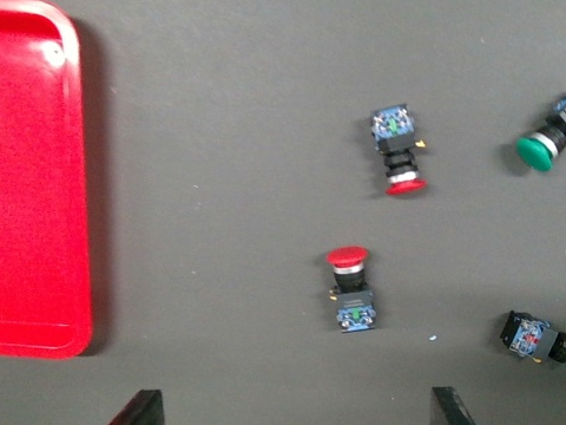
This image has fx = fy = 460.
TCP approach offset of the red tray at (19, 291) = 30.3 cm.
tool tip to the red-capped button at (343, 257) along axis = 26.5 cm.
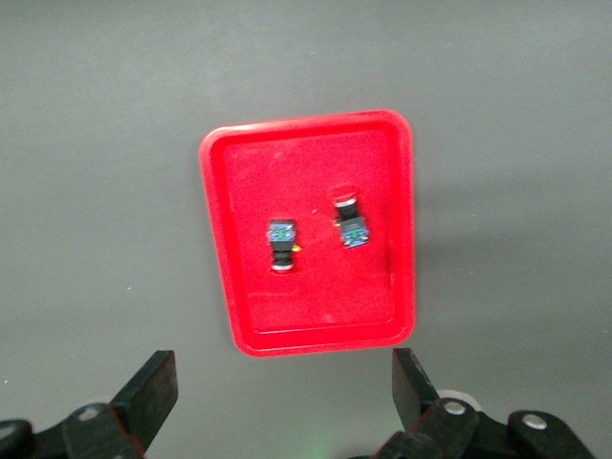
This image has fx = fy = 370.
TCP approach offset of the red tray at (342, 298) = 38.4 cm.
